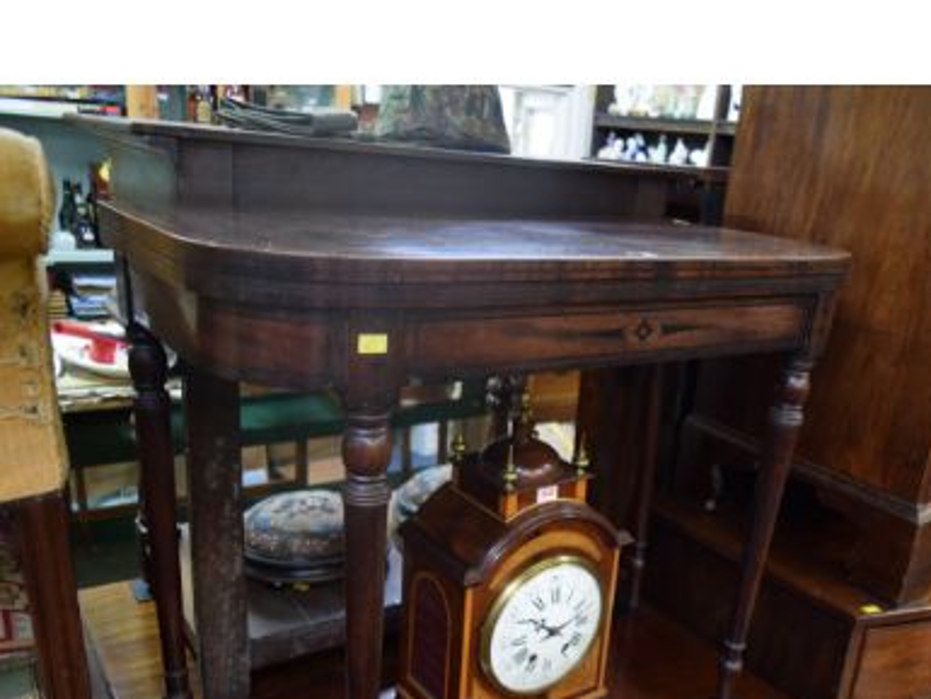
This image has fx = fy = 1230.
1. Need the closer of the turned table leg at (163, 526) and the table top at (472, 247) to the camera.
The table top
2. Can you tell how far the clock case at (463, 598) is from the camera? Round it. Don't use digits.
One hundred forty-seven centimetres
3. Could you tell me how long the table top at (472, 247) is in the real world? Round it. Don't use digits.
Seventy-six centimetres
